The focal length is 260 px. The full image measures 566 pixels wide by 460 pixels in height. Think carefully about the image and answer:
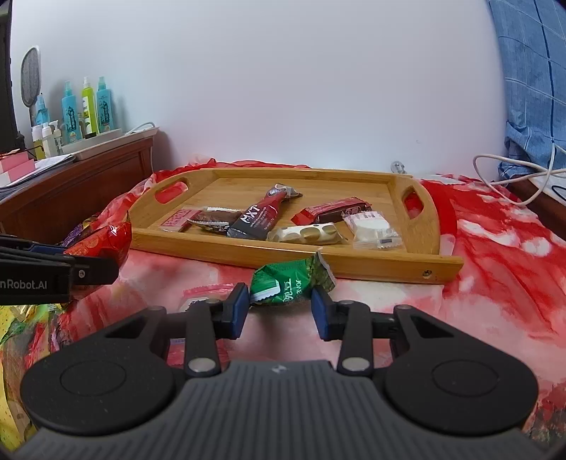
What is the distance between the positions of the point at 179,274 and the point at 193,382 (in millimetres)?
191

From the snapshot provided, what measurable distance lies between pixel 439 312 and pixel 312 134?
52.8 centimetres

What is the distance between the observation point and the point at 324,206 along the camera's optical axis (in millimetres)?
281

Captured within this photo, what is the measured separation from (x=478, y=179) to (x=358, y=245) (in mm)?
533

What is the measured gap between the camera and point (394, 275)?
0.19 metres

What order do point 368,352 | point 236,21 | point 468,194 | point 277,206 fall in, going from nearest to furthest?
point 368,352, point 277,206, point 468,194, point 236,21

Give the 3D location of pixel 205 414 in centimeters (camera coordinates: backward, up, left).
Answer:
(-4.0, -3.6, 1.5)

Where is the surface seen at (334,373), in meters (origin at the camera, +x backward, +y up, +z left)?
(-0.054, -0.034, -0.013)

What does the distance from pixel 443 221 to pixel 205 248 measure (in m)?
0.26

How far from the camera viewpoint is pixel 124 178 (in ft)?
1.76

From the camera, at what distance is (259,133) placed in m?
0.63

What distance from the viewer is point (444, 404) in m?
0.04

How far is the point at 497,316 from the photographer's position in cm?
14.5

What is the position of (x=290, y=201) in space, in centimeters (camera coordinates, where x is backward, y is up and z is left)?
(-34.3, 3.2, -1.3)

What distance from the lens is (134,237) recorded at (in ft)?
0.83

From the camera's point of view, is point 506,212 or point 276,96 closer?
point 506,212

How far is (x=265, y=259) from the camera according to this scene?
0.714 feet

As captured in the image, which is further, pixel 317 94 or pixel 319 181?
pixel 317 94

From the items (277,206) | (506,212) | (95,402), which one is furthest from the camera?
(506,212)

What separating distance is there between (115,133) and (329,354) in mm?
616

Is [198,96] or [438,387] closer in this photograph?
[438,387]

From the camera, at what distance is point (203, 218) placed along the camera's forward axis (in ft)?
0.88
